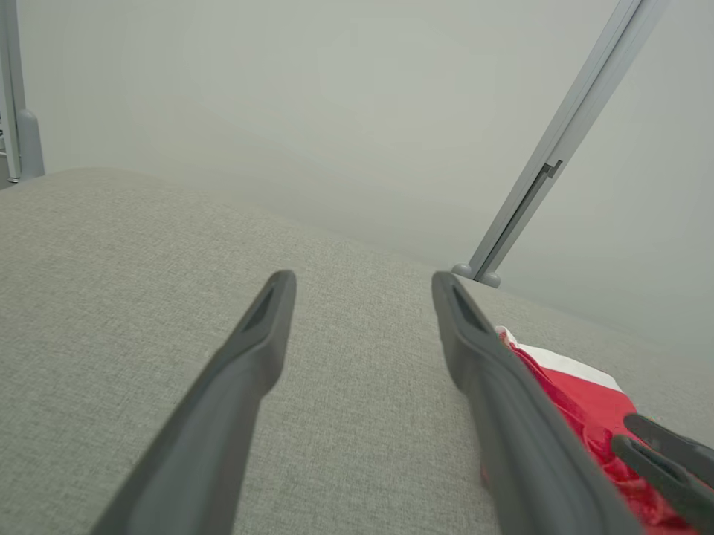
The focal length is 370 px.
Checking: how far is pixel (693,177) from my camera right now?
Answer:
~61.5 centimetres
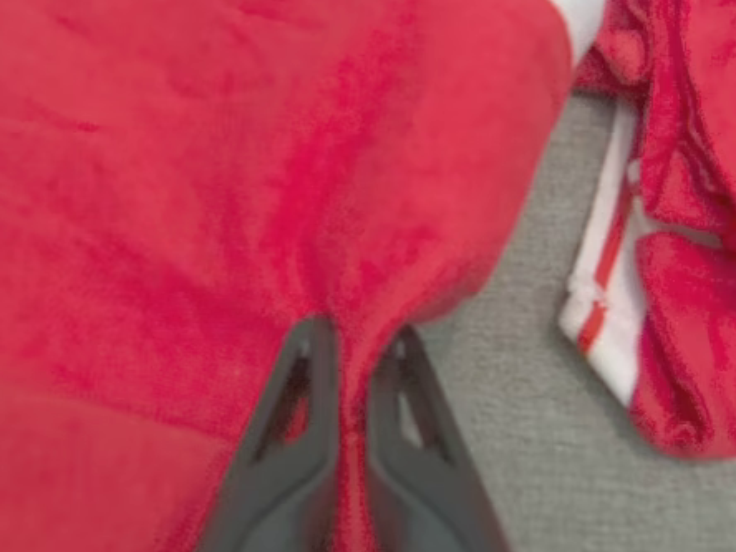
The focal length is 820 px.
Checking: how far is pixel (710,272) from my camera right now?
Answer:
~15.1 centimetres
